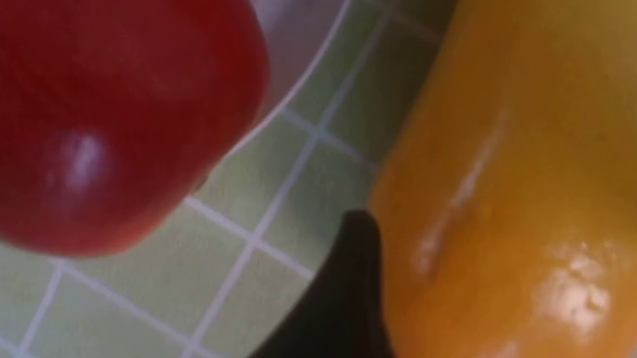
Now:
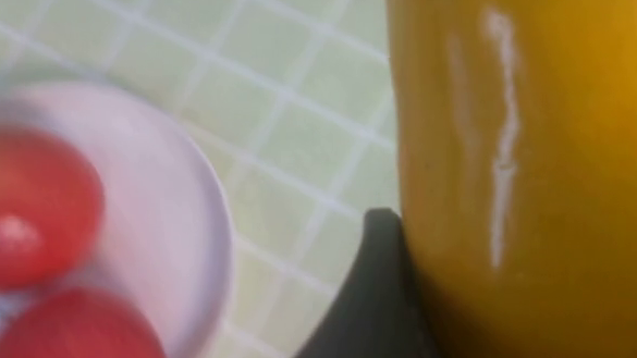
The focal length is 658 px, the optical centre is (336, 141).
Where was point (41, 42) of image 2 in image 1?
out of view
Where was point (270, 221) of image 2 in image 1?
out of view
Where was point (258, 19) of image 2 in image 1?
out of view
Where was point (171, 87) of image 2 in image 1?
out of view
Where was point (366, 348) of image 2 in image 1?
on the gripper
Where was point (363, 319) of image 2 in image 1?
on the gripper
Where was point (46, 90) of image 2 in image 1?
out of view
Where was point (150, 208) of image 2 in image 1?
out of view
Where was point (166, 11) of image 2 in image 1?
out of view
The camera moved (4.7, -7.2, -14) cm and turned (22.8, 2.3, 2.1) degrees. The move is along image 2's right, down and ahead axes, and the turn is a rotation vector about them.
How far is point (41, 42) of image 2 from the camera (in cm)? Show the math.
Same point in image 1: out of view, so can't triangulate
Depth by eye ≈ 39.3 cm
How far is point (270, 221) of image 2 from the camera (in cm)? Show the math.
Same point in image 1: out of view, so can't triangulate
Depth by eye ≈ 35.6 cm
